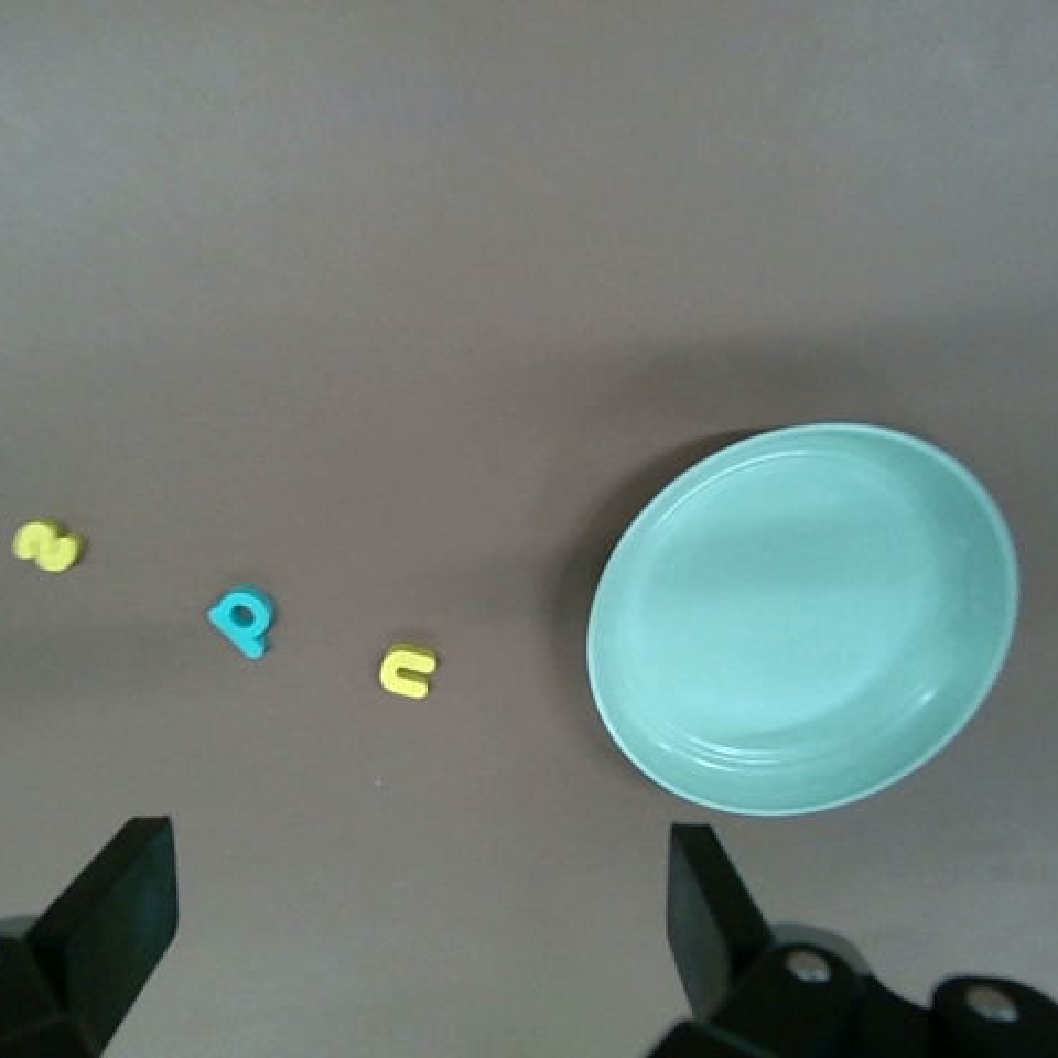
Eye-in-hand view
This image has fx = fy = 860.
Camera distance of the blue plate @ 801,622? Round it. Approximately 0.41 metres.
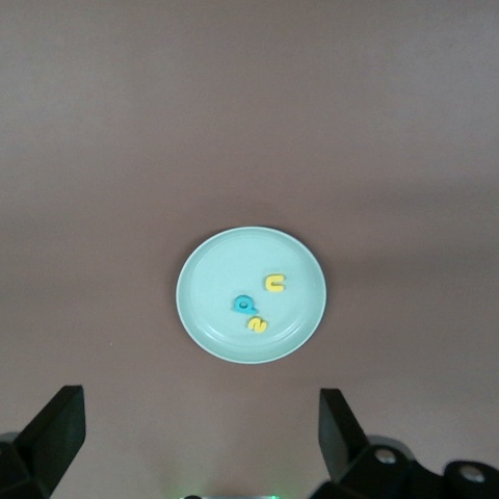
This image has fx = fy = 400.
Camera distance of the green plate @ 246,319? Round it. Approximately 0.57 metres.
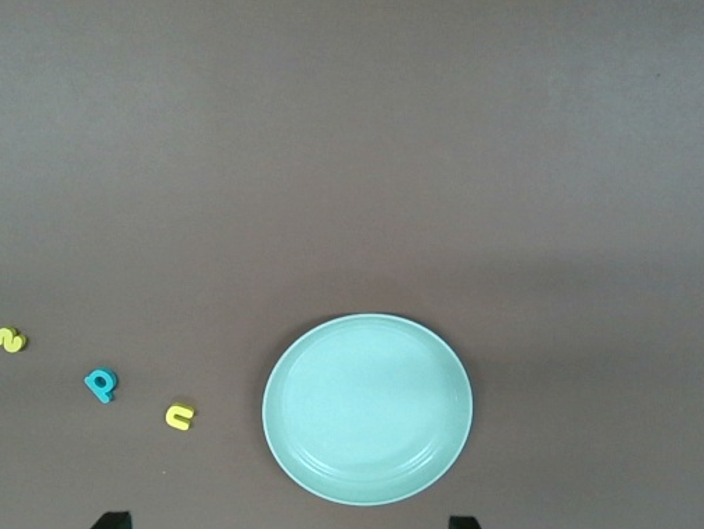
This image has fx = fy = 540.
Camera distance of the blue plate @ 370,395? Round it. Approximately 0.53 metres.
